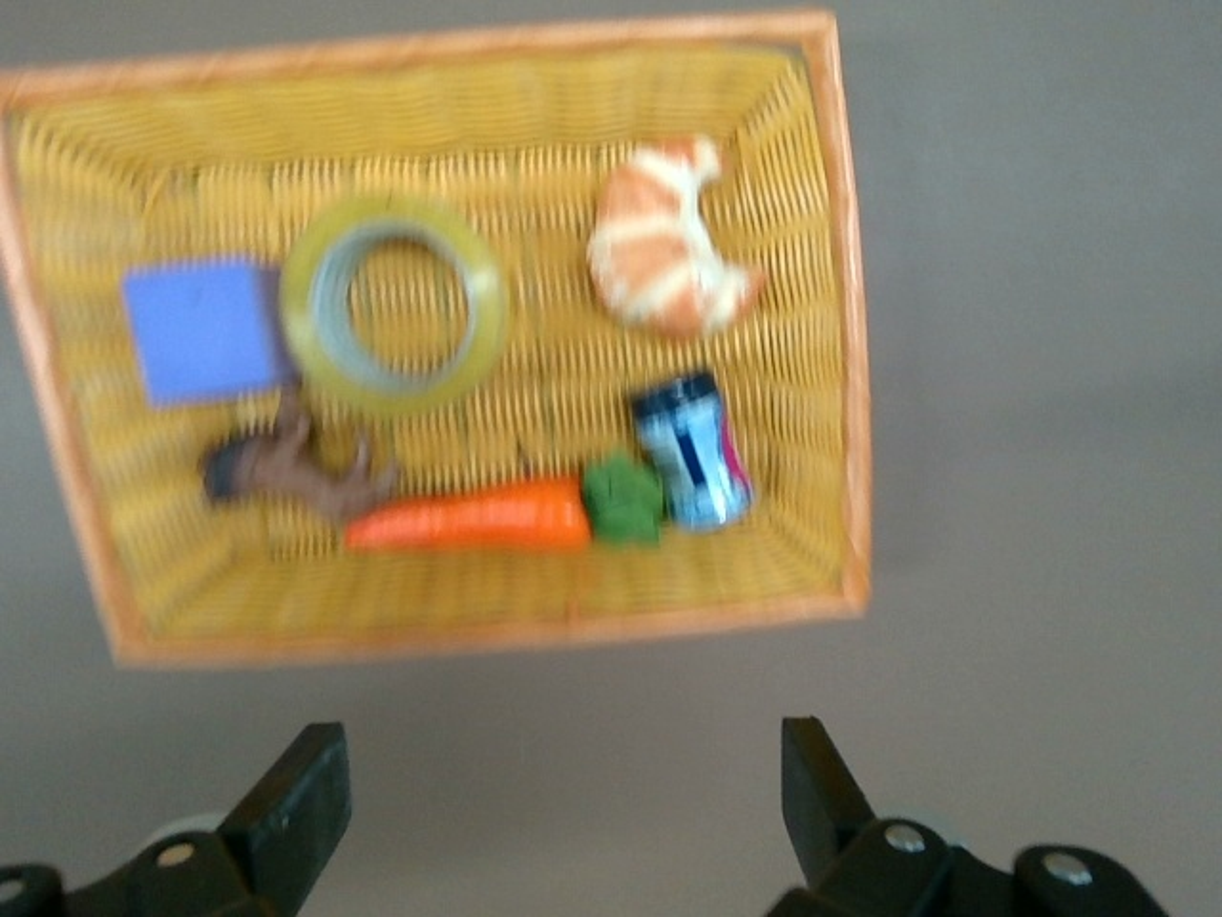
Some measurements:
**Measure the width of the tape at (333, 247) from the image. Give it in cm.**
11.0 centimetres

**In the actual world, the tape at (333, 247) is how far from the brown basket at (184, 157) (cm)?**
9.9 centimetres

**How far into the scene is the brown basket at (184, 157), counting from the camera (cm)?**
37.7 centimetres

